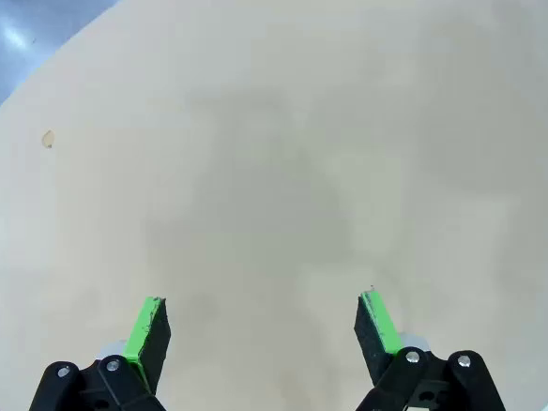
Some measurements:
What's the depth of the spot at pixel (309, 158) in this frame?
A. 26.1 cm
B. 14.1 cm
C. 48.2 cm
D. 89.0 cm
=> A
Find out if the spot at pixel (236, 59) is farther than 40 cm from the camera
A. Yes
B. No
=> B
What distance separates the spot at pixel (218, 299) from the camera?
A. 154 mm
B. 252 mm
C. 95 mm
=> B
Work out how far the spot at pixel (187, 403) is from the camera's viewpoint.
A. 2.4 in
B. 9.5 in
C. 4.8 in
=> B
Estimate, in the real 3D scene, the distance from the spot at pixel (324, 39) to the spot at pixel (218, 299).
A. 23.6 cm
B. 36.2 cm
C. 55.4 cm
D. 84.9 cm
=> A
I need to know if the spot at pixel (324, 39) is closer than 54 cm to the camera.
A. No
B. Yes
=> B
